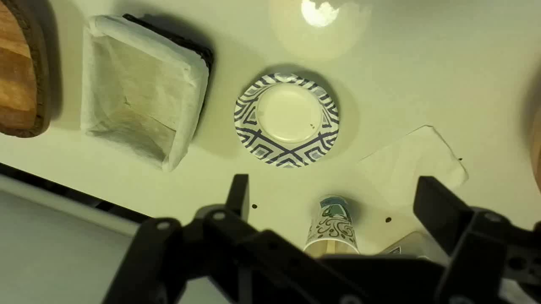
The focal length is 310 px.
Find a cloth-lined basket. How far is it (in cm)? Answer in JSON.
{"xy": [139, 93], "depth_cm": 47.9}
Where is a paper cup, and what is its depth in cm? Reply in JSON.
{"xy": [336, 223], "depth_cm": 47.2}
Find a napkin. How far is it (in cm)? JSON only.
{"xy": [413, 161], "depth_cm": 47.7}
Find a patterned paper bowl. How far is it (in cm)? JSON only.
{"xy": [287, 156], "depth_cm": 48.2}
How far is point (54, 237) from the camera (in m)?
0.65
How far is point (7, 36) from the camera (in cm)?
44.9
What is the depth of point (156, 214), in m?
0.67
